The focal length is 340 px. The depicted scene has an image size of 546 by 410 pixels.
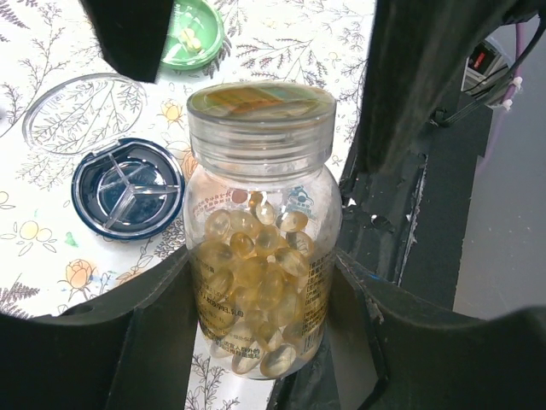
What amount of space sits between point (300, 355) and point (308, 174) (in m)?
0.069

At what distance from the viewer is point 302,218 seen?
0.092 m

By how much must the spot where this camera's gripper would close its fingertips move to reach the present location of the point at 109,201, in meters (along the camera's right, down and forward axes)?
(-0.107, -0.023, 0.082)

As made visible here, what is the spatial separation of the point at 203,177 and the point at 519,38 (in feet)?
1.494

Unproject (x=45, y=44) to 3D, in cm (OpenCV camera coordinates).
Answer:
(-17.1, -12.7, 25.7)

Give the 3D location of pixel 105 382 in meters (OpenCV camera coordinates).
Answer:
(-0.030, 0.033, 0.063)

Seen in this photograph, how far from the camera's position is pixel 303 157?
0.081 m

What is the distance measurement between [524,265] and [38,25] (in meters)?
0.475

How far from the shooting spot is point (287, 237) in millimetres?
93

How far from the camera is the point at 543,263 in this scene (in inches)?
12.82

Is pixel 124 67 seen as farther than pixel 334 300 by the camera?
No

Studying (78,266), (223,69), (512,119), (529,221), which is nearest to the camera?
(78,266)

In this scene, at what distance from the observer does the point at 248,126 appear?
0.073m

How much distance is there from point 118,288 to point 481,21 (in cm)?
10.1

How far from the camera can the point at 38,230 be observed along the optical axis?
0.224 metres

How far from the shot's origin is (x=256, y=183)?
8.4cm

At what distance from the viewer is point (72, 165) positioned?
0.240m

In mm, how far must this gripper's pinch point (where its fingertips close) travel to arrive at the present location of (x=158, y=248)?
119

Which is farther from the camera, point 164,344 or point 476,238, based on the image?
point 476,238

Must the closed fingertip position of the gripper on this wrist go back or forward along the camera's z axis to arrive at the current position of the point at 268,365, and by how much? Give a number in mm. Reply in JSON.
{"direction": "back", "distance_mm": 35}

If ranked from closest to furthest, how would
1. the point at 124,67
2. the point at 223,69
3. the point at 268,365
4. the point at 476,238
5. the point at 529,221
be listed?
the point at 124,67, the point at 268,365, the point at 223,69, the point at 476,238, the point at 529,221

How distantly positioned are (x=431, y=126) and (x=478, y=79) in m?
0.098

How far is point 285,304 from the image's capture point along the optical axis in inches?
4.01

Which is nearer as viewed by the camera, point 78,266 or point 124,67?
point 124,67

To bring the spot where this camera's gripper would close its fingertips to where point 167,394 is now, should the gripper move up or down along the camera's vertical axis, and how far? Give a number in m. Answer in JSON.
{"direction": "down", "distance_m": 0.035}

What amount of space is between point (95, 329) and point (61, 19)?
30.3 cm

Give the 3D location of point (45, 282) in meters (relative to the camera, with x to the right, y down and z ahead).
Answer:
(-0.145, 0.049, 0.217)
